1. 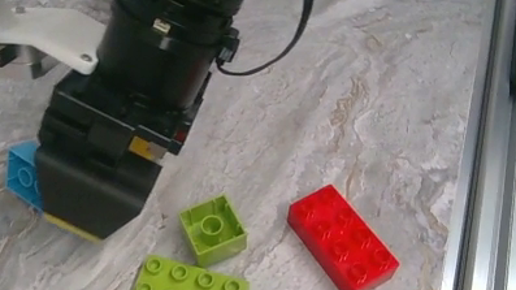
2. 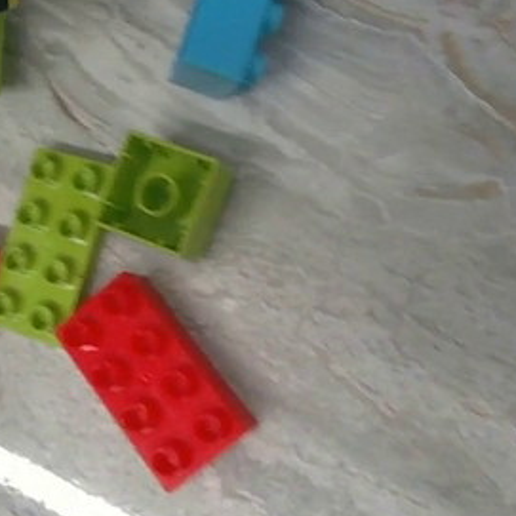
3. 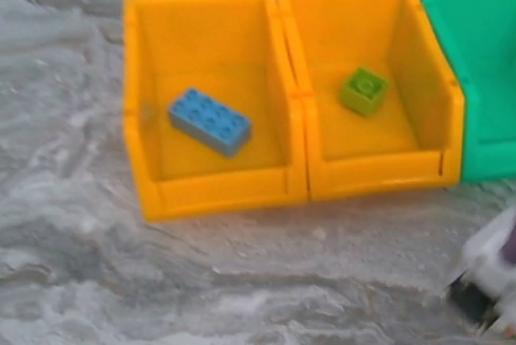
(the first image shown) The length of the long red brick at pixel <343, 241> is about 0.07 m.
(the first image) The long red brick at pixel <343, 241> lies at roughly 0.29 m from the camera.
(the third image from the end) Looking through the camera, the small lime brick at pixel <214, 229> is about 0.31 m away.
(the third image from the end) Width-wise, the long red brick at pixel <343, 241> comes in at 0.04 m.
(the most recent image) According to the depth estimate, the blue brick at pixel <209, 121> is 0.42 m from the camera.
